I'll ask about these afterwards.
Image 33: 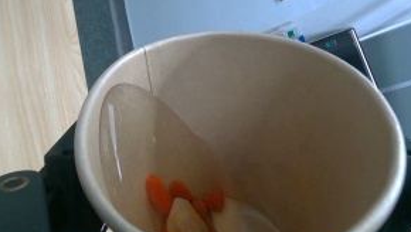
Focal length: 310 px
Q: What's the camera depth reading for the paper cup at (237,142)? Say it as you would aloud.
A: Thirteen centimetres
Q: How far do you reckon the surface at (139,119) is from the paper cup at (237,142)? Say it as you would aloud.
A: Five centimetres
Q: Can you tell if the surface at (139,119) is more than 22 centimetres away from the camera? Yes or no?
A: No
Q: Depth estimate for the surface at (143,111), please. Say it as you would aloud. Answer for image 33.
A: Ten centimetres
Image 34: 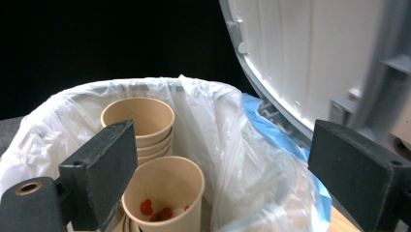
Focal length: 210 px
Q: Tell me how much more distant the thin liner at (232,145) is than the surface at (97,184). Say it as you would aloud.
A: Sixteen centimetres
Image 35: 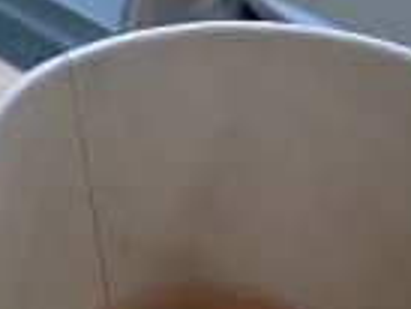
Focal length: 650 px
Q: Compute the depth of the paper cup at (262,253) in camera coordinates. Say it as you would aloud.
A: Thirteen centimetres
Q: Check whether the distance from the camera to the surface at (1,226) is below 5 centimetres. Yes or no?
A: No
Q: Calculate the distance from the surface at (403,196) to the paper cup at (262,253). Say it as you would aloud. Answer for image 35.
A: Four centimetres
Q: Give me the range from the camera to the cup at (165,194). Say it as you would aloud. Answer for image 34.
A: Twenty-five centimetres
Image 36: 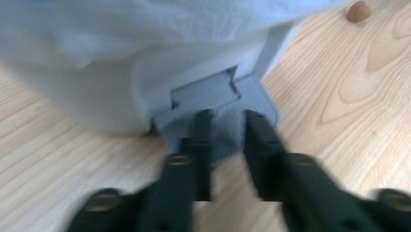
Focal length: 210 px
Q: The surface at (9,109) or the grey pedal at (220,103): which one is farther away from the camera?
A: The surface at (9,109)
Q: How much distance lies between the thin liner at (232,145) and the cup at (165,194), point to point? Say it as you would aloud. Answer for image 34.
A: Ten centimetres
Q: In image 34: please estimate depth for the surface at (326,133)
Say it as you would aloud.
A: Eight centimetres
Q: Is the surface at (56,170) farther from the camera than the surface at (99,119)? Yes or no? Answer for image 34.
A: No
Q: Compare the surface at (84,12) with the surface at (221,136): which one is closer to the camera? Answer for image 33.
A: The surface at (221,136)
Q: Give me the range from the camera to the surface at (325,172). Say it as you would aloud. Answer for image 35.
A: Eleven centimetres
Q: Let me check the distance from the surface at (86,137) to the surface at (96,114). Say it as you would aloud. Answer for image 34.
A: Three centimetres
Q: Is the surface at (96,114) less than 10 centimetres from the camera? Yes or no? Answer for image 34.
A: No
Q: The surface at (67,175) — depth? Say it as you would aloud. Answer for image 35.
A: Ten centimetres
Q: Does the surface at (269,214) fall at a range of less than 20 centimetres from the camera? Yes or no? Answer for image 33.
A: Yes
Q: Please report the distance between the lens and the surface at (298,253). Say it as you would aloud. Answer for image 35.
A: Thirteen centimetres
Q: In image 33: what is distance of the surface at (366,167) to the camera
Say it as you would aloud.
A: Eight centimetres
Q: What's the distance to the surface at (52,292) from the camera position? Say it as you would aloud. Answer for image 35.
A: Ten centimetres
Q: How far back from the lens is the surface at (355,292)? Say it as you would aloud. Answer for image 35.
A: Twelve centimetres
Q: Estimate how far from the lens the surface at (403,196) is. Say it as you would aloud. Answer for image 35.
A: Ten centimetres
